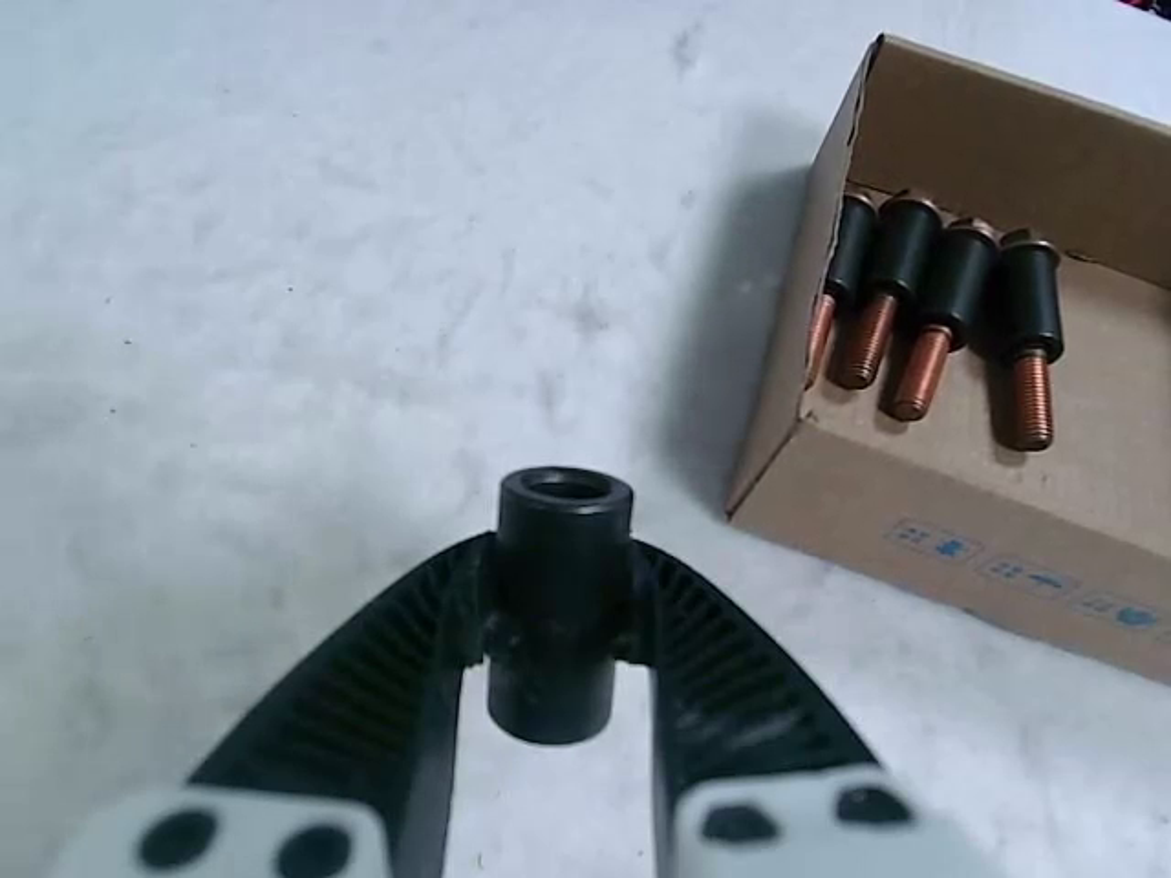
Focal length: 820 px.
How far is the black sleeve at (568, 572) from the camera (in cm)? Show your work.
Actual size ≈ 4.4 cm
Edge pixels: (568, 467), (568, 743)
Size in pixels = 743 - 467 = 276 px
Distance = focal length * actual size / size in pixels = 820 * 4.4 / 276 = 13.1 cm
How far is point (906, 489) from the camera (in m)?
0.17
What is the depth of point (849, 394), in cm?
23.5
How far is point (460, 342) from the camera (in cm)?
23.0
